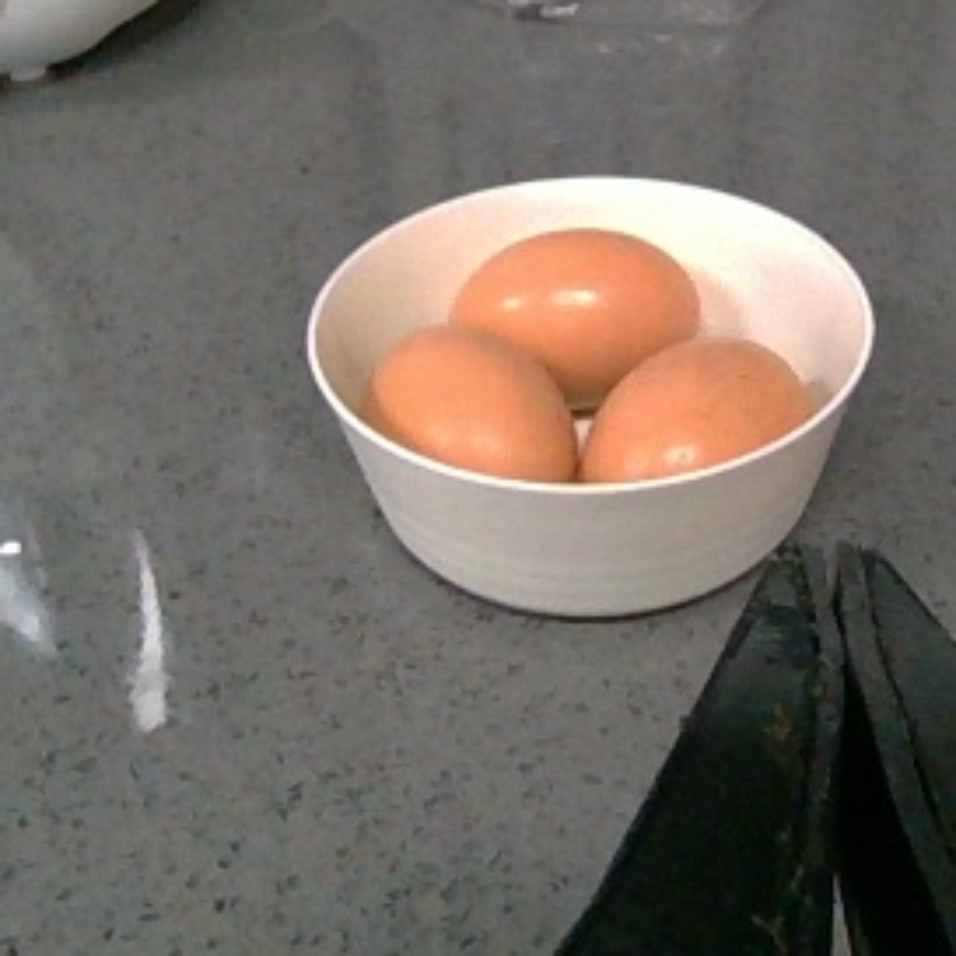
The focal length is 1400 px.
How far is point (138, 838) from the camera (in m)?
0.243
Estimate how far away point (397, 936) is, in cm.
22.7
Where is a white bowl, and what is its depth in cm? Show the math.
Location: (635, 548)
Opposite edges: (327, 397), (849, 397)
Apparent span = 849 - 327 = 522 px
True span ≈ 10.9 cm
Distance from the camera = focal length · true span / apparent span = 1400 · 10.9 / 522 = 29.2 cm
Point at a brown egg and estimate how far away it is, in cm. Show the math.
Location: (705, 400)
Opposite edges: (585, 441), (791, 372)
Apparent span = √((791 - 585)² + (441 - 372)²) = 217 px
True span ≈ 4.5 cm
Distance from the camera = focal length · true span / apparent span = 1400 · 4.5 / 217 = 29.0 cm
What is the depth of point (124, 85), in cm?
51.8
